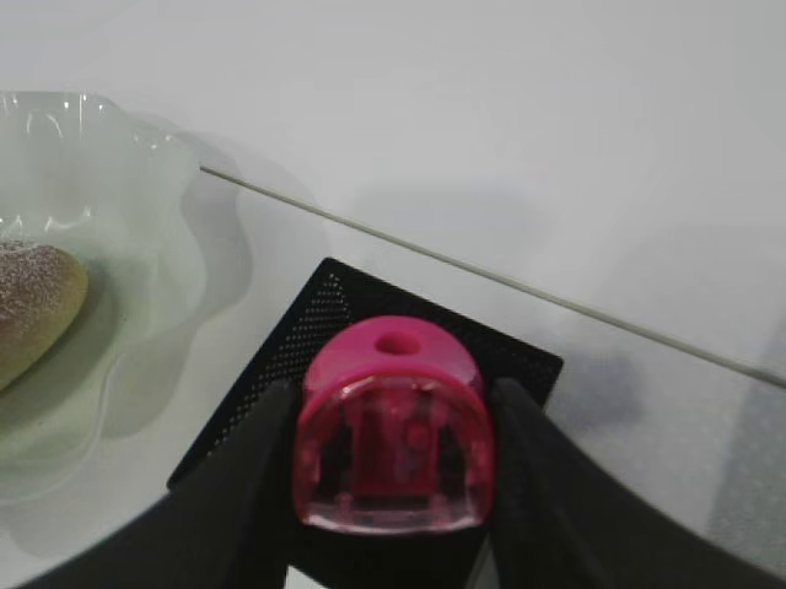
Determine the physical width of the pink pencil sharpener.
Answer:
32 mm
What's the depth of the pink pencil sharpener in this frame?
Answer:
97 mm
